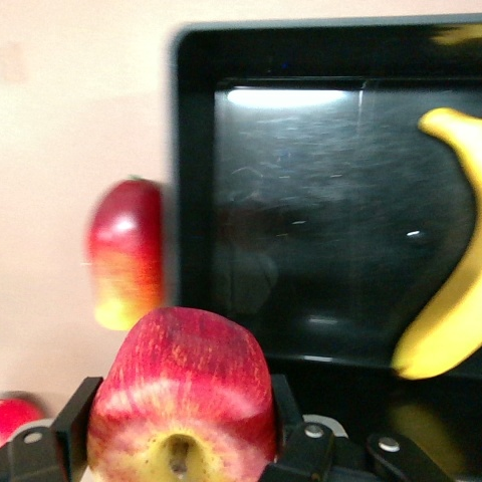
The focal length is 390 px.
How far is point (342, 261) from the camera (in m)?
0.298
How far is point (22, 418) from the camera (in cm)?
36.2
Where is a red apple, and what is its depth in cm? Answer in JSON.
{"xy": [180, 373], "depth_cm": 12.7}
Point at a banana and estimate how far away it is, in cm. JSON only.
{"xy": [479, 291], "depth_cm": 25.1}
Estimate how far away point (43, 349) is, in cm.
37.2
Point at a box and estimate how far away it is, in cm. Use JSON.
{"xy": [308, 201], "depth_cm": 29.2}
